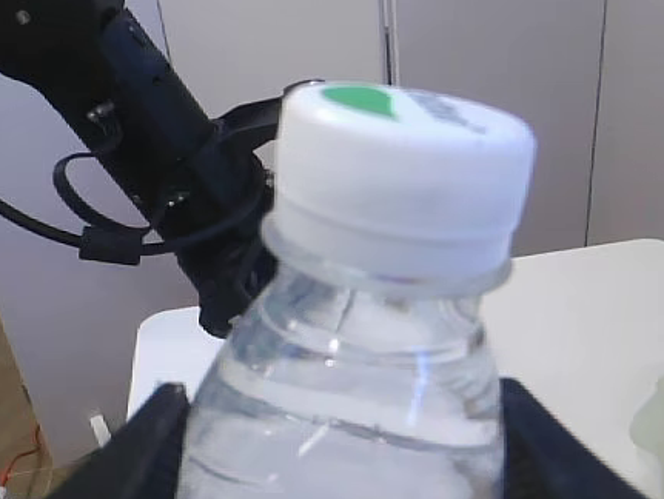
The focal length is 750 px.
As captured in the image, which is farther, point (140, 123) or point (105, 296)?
point (105, 296)

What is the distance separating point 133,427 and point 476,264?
0.162ft

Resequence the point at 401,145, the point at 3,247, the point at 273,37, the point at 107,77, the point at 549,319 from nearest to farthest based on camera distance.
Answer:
1. the point at 401,145
2. the point at 107,77
3. the point at 549,319
4. the point at 273,37
5. the point at 3,247

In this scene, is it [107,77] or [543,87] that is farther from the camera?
[543,87]

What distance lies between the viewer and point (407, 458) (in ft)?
0.324

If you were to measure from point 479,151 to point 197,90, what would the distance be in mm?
1214

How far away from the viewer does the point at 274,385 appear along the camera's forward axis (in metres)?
0.101

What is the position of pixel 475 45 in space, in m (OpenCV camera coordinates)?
(0.240, -0.341, 1.261)

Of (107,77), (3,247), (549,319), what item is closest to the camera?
(107,77)

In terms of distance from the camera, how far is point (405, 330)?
3.85 inches

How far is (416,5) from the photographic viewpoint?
1202mm

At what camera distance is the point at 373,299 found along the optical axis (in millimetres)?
96

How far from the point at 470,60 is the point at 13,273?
91.8 centimetres

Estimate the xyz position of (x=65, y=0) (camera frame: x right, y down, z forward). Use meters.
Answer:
(-0.126, -0.118, 0.361)

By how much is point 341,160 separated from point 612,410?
0.633m

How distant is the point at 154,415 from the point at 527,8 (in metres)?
1.281

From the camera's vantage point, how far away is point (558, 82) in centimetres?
133.9

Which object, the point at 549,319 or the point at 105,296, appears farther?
the point at 105,296

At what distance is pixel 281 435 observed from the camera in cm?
10.0

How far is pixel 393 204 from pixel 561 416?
61.8cm

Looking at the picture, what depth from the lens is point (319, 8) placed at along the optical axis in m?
1.189

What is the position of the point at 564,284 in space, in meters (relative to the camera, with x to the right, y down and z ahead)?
(0.258, 0.038, 0.836)

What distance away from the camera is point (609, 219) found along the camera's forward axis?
147.4cm
